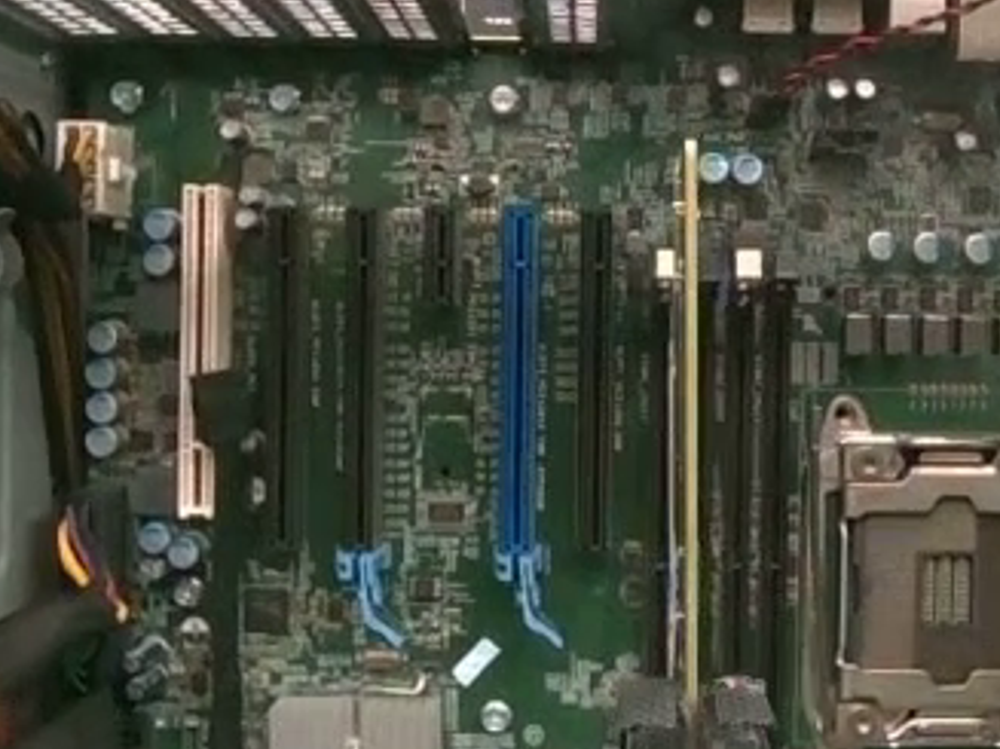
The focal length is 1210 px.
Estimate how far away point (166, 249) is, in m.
0.311
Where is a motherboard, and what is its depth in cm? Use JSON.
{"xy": [527, 380], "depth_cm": 31.4}
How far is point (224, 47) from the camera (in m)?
0.319
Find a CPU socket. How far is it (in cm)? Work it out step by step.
Pixel: (943, 567)
Edge pixels: (942, 746), (946, 434)
Apparent size = sqrt((946 - 942)^2 + (746 - 434)^2) = 312 px
Physical size ≈ 8.4 cm
Distance from the camera = focal length * physical size / apparent size = 1210 * 8.4 / 312 = 32.6 cm
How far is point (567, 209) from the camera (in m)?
0.323
